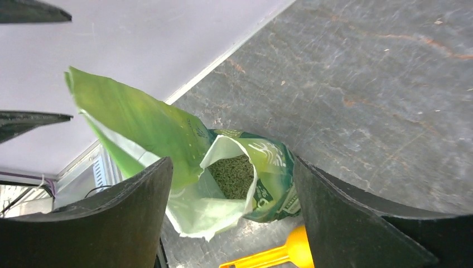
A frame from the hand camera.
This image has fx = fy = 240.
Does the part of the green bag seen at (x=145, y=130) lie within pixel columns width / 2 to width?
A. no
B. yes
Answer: A
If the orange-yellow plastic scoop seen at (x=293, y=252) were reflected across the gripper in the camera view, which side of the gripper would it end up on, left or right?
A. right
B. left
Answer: B
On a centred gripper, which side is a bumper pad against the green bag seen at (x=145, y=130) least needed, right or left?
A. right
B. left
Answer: A
